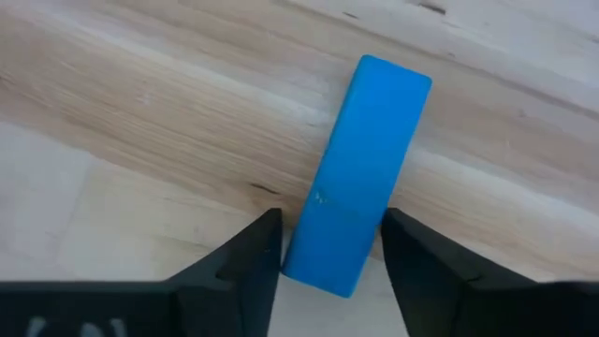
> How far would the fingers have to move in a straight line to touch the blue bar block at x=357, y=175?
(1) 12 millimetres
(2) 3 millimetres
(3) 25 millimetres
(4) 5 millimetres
3
